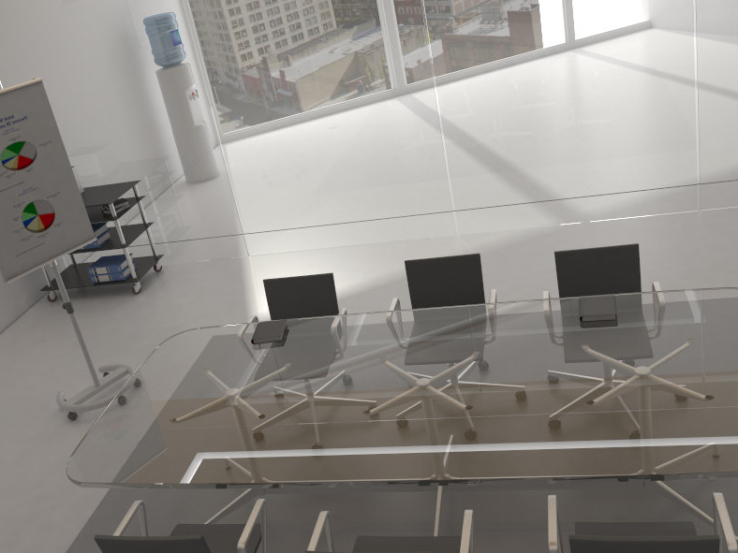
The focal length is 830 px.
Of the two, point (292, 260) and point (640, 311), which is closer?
point (640, 311)

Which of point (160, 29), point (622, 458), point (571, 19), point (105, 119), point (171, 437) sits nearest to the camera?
point (622, 458)

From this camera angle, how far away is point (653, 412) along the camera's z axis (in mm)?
3147

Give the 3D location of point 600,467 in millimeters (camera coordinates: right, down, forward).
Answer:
(803, 663, 2916)

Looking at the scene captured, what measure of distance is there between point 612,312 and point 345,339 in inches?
50.0

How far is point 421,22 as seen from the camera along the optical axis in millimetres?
6293

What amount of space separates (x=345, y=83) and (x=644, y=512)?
13.5ft

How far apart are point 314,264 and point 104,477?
378 cm

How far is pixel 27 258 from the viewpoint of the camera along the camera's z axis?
4959 mm

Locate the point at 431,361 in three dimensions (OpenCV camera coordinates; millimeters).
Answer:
(281, 385, 3769)

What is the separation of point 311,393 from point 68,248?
2310 millimetres

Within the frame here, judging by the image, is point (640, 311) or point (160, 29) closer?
point (640, 311)

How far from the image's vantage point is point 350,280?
6553 millimetres

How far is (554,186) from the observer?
666 centimetres

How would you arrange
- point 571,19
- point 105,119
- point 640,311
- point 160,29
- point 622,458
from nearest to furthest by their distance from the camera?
1. point 622,458
2. point 640,311
3. point 571,19
4. point 160,29
5. point 105,119

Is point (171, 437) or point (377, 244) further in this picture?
point (377, 244)

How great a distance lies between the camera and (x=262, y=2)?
643cm

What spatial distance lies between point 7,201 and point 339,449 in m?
2.77

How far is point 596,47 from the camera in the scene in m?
6.15

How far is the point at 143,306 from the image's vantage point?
6.84m

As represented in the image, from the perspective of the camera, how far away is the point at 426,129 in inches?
262

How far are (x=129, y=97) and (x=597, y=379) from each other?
5.02 m

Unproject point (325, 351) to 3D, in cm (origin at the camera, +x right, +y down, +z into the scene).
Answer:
(-21, 36, 404)
